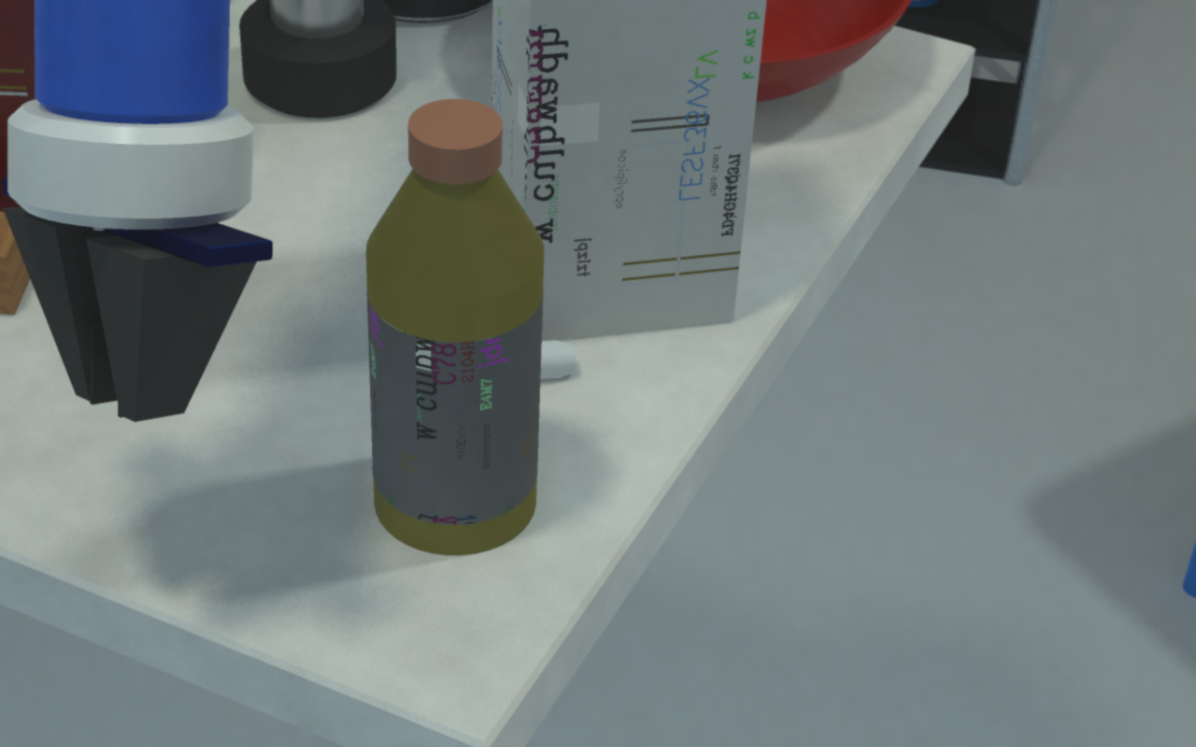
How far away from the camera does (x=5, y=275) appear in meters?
0.845

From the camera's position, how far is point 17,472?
785mm

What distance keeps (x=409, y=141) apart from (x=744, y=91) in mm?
170

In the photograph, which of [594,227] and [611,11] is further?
[594,227]

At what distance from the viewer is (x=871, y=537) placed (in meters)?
2.035

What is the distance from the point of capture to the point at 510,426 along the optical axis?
28.87 inches

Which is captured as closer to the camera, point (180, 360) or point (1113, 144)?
point (180, 360)

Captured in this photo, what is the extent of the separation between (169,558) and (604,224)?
0.209 metres

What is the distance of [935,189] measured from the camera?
2501mm

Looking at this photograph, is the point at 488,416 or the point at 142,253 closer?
the point at 142,253

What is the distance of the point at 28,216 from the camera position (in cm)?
66.3

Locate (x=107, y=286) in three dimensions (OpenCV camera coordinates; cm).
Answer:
(-14.5, -2.6, 63.8)

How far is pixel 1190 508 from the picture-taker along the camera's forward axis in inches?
82.10

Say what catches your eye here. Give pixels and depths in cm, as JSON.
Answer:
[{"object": "bottle", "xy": [455, 341], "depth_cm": 70.1}]

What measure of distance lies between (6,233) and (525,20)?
0.232 m

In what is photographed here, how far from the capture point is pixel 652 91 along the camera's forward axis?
0.795 m

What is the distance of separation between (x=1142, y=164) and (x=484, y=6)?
65.37 inches

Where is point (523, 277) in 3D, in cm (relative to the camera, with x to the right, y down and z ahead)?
(-2.4, -3.1, 70.0)
